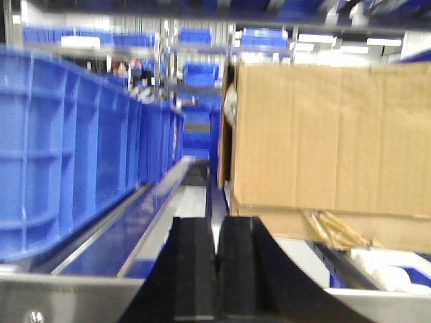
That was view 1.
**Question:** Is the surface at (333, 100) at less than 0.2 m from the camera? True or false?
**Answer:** false

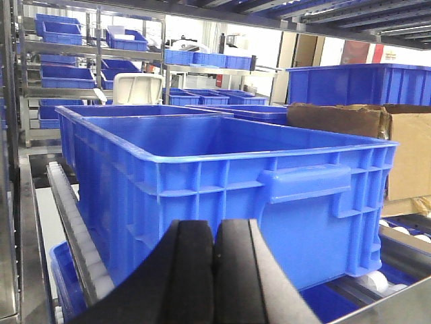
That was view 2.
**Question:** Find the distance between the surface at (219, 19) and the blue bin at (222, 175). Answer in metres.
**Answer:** 0.936

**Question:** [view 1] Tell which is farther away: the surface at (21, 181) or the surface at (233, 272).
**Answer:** surface at (21, 181)

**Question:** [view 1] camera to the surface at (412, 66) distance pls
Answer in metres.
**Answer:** 0.338

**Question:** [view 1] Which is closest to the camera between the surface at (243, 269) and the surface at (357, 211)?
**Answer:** surface at (243, 269)

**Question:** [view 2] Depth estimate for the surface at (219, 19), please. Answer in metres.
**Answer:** 1.103

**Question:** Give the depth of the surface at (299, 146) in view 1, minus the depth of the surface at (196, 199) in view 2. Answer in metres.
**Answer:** 0.088

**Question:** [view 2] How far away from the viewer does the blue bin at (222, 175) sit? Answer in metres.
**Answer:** 0.281

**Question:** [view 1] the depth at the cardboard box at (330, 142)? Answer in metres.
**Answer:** 0.352

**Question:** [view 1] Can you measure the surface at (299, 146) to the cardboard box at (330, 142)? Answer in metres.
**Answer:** 0.033

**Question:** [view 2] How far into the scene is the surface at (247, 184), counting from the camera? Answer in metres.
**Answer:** 0.293

